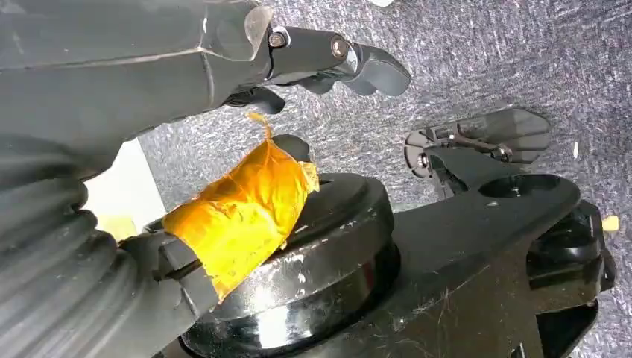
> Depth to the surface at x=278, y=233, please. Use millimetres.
87 mm
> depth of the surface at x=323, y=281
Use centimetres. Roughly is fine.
9 cm
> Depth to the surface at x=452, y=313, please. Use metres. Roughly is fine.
0.10 m
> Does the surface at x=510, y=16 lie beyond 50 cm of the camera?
nope
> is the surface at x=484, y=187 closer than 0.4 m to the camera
yep
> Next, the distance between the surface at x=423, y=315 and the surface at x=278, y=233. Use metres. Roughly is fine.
0.05 m
